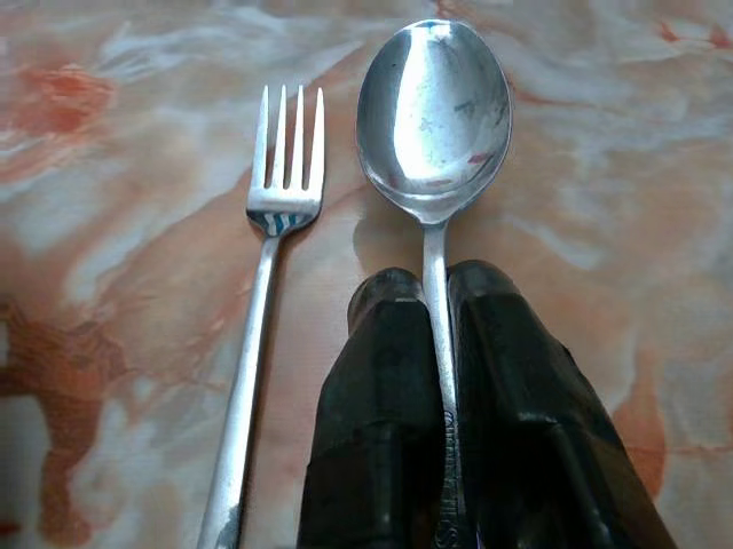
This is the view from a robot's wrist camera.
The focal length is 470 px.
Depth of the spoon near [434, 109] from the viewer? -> Somewhere near 123 mm.
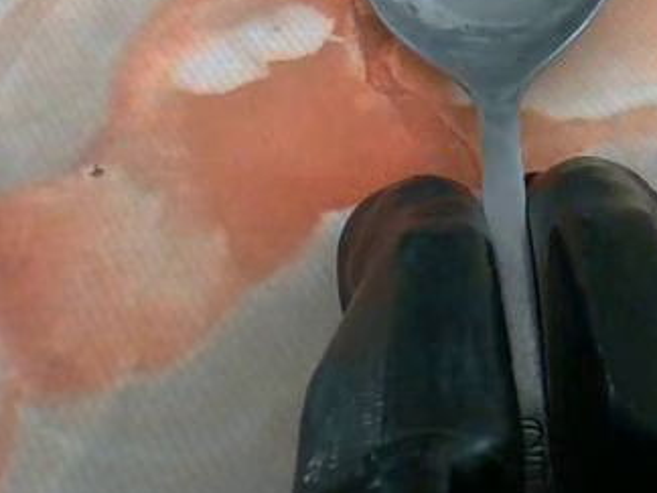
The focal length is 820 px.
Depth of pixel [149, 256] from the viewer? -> Somewhere near 121 mm.
